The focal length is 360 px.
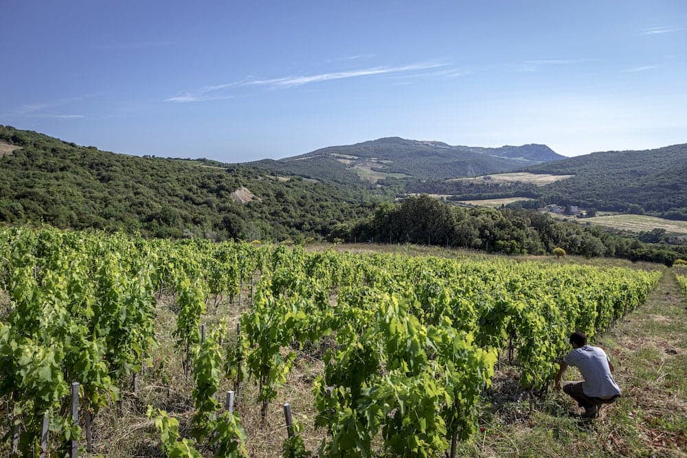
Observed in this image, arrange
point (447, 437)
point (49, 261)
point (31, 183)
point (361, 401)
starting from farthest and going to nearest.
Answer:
1. point (31, 183)
2. point (49, 261)
3. point (447, 437)
4. point (361, 401)

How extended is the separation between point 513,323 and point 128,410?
6544mm

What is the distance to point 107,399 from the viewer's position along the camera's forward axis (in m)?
5.11

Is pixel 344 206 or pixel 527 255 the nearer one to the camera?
pixel 527 255

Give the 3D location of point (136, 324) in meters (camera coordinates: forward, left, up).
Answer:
(4.83, 2.76, -1.27)

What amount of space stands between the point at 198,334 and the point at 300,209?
55246 mm

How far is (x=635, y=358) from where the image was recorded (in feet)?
28.4

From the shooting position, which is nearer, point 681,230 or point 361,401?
point 361,401

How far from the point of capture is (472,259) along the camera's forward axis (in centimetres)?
3109

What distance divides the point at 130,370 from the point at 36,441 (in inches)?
43.0

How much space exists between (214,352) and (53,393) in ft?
4.74

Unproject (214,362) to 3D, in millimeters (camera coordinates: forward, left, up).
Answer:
(4090, 1450, -1509)

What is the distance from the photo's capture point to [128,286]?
5.73 meters

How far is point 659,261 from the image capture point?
162ft

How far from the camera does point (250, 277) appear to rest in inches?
507

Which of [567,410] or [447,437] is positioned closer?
[447,437]

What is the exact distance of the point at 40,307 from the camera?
4.76 metres

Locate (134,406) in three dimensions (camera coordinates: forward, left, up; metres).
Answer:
(5.00, 2.88, -2.45)

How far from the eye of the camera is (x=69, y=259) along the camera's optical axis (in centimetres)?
927

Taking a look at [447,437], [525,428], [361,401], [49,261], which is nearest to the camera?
[361,401]

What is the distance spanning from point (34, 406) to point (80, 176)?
152 feet

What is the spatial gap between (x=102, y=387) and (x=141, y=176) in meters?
51.9

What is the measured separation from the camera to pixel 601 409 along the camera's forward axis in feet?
18.9
